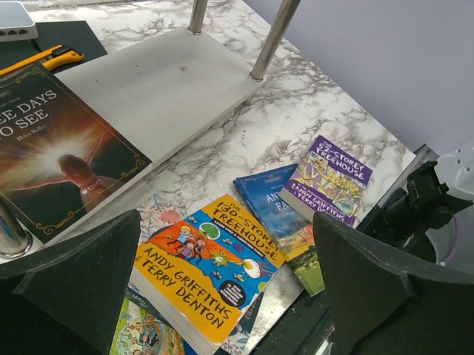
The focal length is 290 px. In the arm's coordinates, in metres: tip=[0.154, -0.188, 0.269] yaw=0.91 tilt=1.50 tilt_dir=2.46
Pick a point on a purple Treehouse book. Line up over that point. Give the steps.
Purple Treehouse book: pixel (328, 183)
Spot straight below the gripper: (177, 297)
Error right in the image ≈ 0.251 m
Error up in the image ≈ 0.228 m
Image right, in the arm's axes = (cos(yaw), sin(yaw)) = (cos(0.91), sin(0.91)) = (0.614, 0.790)
Image up, in the arm's axes = (-sin(yaw), cos(yaw)) = (-0.790, 0.614)
Move = error right · image right + error up · image up = 0.251 · (0.614, 0.790) + 0.228 · (-0.790, 0.614) = (-0.026, 0.338) m
Goal = tip + move = (0.154, -0.188) + (-0.026, 0.338) = (0.128, 0.150) m
Length of the move = √((-0.026)² + 0.338²) = 0.339 m
Lined up already (within 0.02 m)? 0.339 ≥ 0.02, so no
